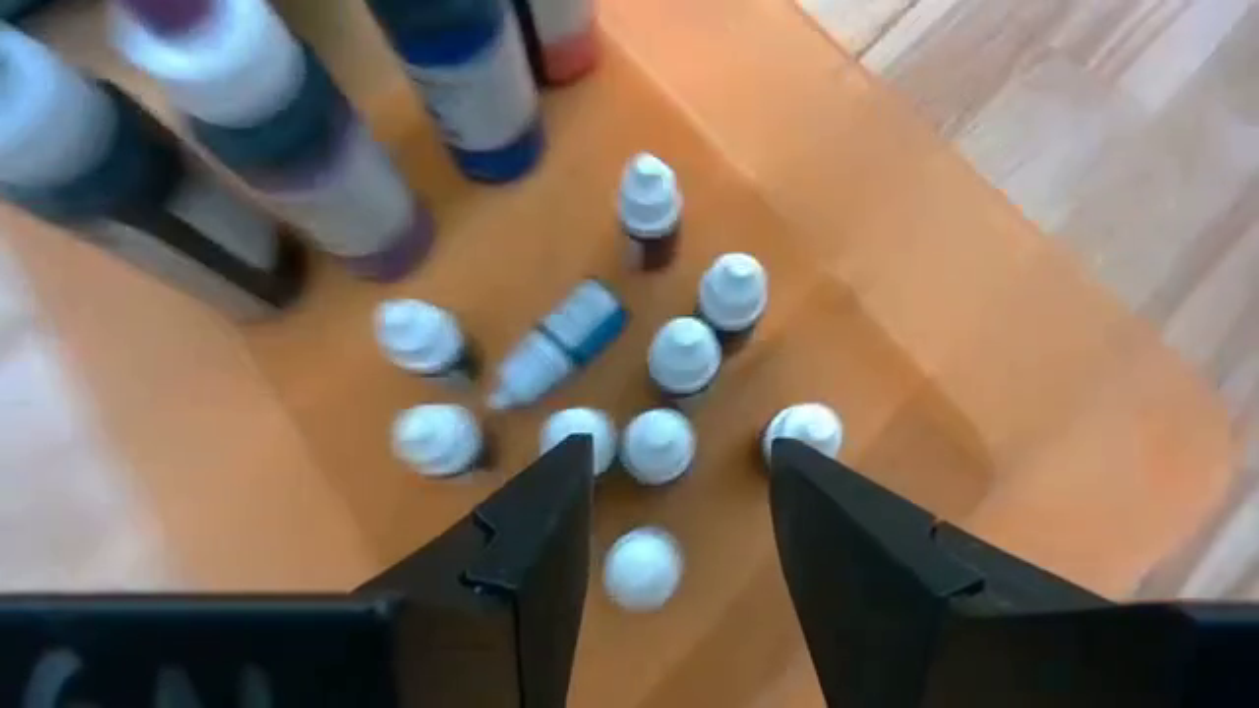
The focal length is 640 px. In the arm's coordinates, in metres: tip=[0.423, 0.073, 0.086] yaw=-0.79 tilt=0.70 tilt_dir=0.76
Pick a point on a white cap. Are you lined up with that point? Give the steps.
White cap: pixel (644, 553)
Where the gripper would land, going straight down: (666, 520)
Offset right in the picture ≈ -0.008 m
Offset up in the picture ≈ -0.011 m
Picture right, in the arm's axes = (cos(yaw), sin(yaw)) = (cos(-0.79), sin(-0.79)) = (0.704, -0.710)
Picture up, in the arm's axes = (-sin(yaw), cos(yaw)) = (0.710, 0.704)
Move = offset right × picture right + offset up × picture up = -0.008 × (0.704, -0.710) + (-0.011) × (0.710, 0.704) = (-0.013, -0.002) m
Goal = tip + move = (0.423, 0.073) + (-0.013, -0.002) = (0.410, 0.071) m
Length of the move = √((-0.013)² + (-0.002)²) = 0.013 m
Lined up (within 0.02 m)? 0.013 < 0.02, so yes
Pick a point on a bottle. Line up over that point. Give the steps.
Bottle: pixel (99, 174)
Where the gripper would land, going straight down: (666, 520)
Offset right in the picture ≈ -0.125 m
Offset up in the picture ≈ 0.064 m
Picture right, in the arm's axes = (cos(yaw), sin(yaw)) = (cos(-0.79), sin(-0.79)) = (0.704, -0.710)
Picture up, in the arm's axes = (-sin(yaw), cos(yaw)) = (0.710, 0.704)
Move = offset right × picture right + offset up × picture up = -0.125 × (0.704, -0.710) + 0.064 × (0.710, 0.704) = (-0.043, 0.134) m
Goal = tip + move = (0.423, 0.073) + (-0.043, 0.134) = (0.380, 0.207) m
Length of the move = √((-0.043)² + 0.134²) = 0.141 m
Already lined up (within 0.02 m)? 0.141 ≥ 0.02, so no
